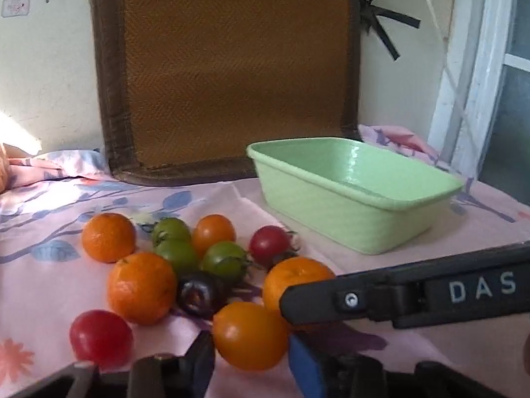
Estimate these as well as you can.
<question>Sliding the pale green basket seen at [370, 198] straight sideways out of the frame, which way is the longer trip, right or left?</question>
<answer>left</answer>
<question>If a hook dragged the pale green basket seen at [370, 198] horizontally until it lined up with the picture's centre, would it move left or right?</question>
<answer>left</answer>
